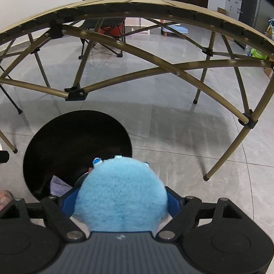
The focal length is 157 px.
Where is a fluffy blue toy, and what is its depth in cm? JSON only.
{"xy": [121, 193], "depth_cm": 11.1}
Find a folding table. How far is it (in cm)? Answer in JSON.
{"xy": [149, 71], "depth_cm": 24.3}
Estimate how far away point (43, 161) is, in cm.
33.8
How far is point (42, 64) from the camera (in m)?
1.079
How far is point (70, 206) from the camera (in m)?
0.105
